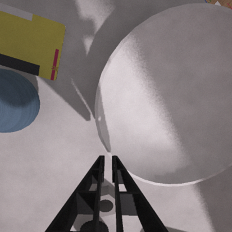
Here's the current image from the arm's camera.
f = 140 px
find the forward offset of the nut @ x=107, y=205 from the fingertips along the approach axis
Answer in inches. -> The nut @ x=107, y=205: 1.3 inches.
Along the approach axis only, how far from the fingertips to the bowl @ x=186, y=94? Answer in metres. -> Something like 0.043 metres.
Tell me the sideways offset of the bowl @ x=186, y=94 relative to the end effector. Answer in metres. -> Best guess: 0.085 metres to the right.
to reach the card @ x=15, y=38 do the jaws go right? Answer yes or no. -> No
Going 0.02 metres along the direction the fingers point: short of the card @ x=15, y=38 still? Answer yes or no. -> Yes
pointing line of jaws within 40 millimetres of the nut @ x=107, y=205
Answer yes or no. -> No
